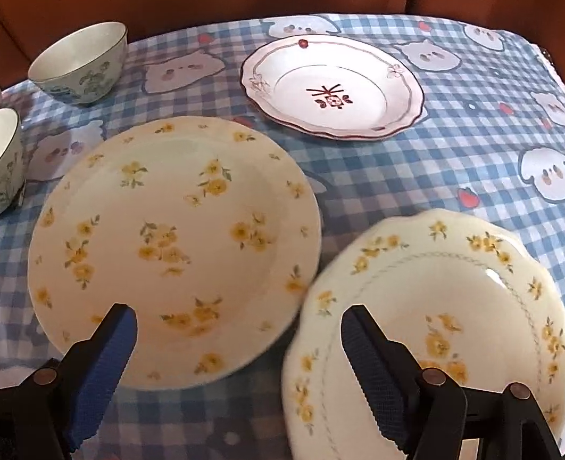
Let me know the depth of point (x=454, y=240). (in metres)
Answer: About 0.210m
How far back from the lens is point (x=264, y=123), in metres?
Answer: About 0.298m
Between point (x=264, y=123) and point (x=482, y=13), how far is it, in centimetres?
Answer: About 52.8cm
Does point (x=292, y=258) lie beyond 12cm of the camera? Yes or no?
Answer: Yes
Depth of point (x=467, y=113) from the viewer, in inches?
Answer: About 12.7in
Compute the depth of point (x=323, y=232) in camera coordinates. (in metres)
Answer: About 0.240m
